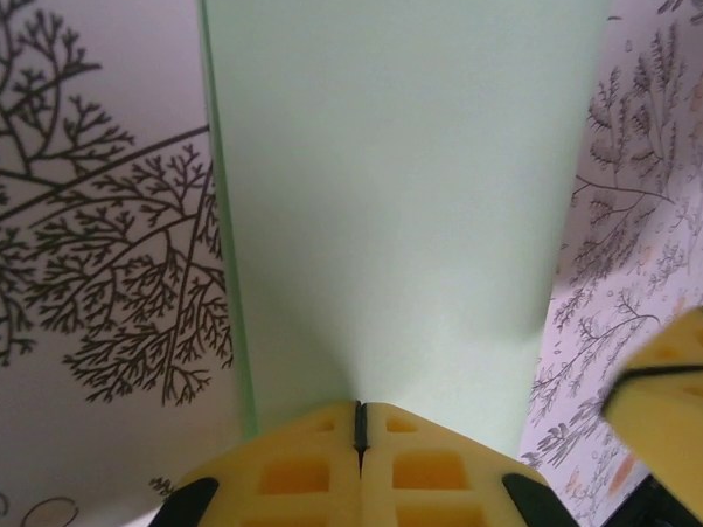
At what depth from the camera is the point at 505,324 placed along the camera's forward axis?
0.130 m

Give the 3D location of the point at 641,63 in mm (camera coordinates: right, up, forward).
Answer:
(89, 61, 137)

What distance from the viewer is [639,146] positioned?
156 mm

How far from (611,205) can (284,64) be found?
13.6 centimetres

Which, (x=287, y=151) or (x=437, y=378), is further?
(x=437, y=378)

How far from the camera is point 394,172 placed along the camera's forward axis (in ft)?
0.272

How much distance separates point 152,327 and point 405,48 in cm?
6.2

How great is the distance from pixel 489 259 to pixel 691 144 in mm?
138

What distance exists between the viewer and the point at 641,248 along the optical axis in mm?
192

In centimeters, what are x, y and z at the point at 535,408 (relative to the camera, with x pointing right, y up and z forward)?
(7.3, -5.8, 18.1)

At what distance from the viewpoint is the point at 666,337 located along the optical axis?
115 mm

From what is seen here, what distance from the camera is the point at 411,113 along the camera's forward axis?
0.081 meters

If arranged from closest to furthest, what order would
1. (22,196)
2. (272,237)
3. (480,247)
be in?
1. (22,196)
2. (272,237)
3. (480,247)

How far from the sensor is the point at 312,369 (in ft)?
0.294

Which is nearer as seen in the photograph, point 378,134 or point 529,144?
point 378,134

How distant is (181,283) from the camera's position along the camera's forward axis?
0.236 feet

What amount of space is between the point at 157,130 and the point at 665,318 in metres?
0.282

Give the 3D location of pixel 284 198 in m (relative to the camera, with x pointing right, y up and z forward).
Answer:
(-0.011, 0.011, 0.075)

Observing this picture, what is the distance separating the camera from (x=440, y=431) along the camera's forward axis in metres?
0.077

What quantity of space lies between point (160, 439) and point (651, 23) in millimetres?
167

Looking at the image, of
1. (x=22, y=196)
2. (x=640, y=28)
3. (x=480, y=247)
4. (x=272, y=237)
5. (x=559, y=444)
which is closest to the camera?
(x=22, y=196)

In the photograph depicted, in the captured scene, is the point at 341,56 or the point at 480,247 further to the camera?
the point at 480,247
